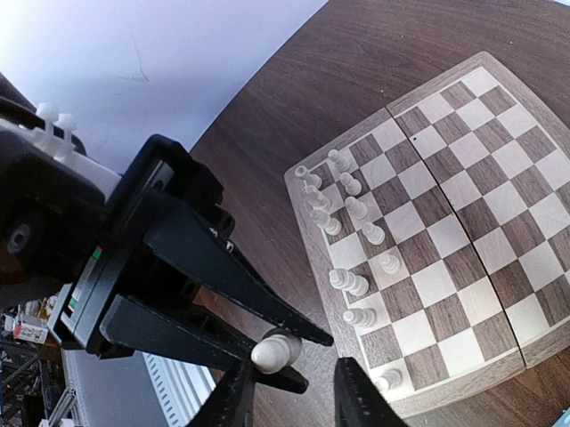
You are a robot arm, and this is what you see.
Q1. From where this photo was taken, how far away is the cream pawn at pixel (276, 349)? (Unit: cm)
A1. approximately 9.3 cm

Q2. Is the surface at (449, 394) in front of the surface at (56, 99), as seen from the camera?
A2. yes

Q3. How far is the surface at (64, 219) from me, looking through this camera? (Unit: cm)
A3. approximately 5.6 cm

Q4. quick q: the surface at (404, 297) farther from cam than the surface at (518, 355)?
A4. yes

Q5. Which one is closer to the lens, the surface at (365, 23) or the surface at (92, 198), in this image?
A5. the surface at (92, 198)

Q6. what is distance between the cream pawn at pixel (276, 349) and the surface at (404, 297)
(Unit: cm)
A6. approximately 17.3 cm

Q7. Next, the distance between the surface at (518, 355) and the surface at (365, 23). (Unit: cm)
A7. approximately 49.4 cm

